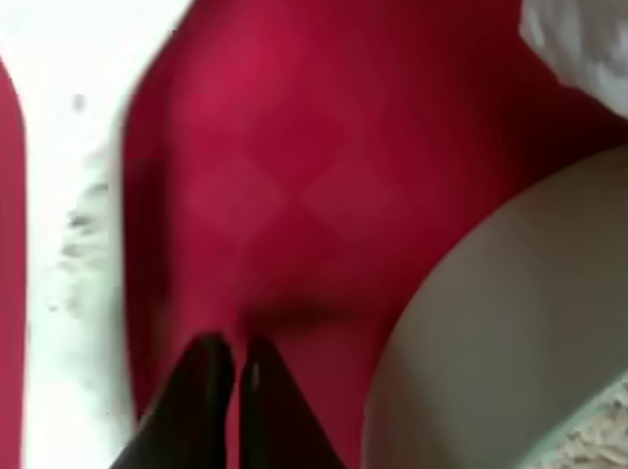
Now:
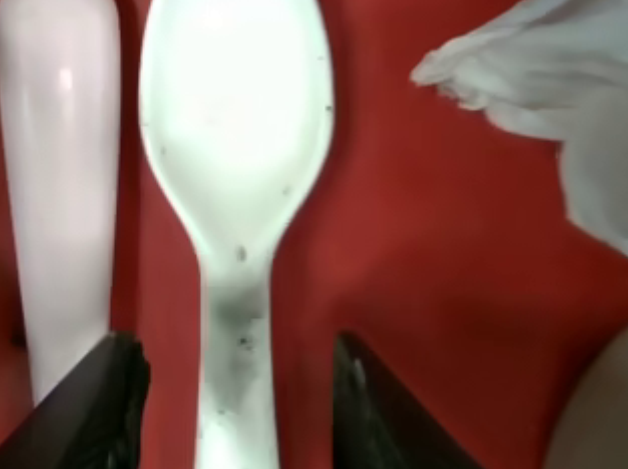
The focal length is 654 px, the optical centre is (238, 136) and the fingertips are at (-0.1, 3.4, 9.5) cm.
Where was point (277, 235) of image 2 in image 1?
[133, 80]
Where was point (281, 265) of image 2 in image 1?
[136, 126]
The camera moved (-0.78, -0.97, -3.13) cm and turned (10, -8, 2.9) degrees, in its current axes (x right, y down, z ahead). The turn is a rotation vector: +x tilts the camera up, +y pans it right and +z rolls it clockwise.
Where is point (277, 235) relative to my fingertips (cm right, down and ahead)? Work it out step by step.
In image 1: (133, 80)
Lens distortion: small
Corrected for the turn = (133, 80) rotated by (-10, 8, -2.9) degrees = (226, 198)
Disparity in x = 226 - 277 = -51 px
Pixels from centre = 226 - 238 = -12 px
Depth = (focal length · move right - pixels from centre · move ahead) / disparity = (654 · (-0.78) - (-12) · (-3.13)) / (-51) = (-510.12 - 37.56) / (-51) = -547.68 / (-51) = 10.7 cm
Right of the camera = (x - centre x) · depth / focal length = (277 - 238) · 10.7 / 654 = 0.6 cm
Down from the camera = (y - centre y) · depth / focal length = (235 - 136) · 10.7 / 654 = 1.6 cm
Offset = (right, down, depth) - fingertips = (0.6, 1.6, 10.7) - (-0.1, 3.4, 9.5) = (0.7, -1.8, 1.2) cm
Would the fingertips close on that exact spot? no
